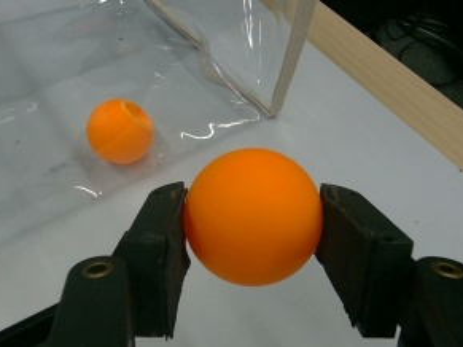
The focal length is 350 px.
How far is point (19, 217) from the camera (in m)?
0.202
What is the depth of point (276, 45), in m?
0.314
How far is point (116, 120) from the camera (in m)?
0.201
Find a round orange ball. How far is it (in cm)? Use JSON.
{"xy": [253, 215], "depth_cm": 7.7}
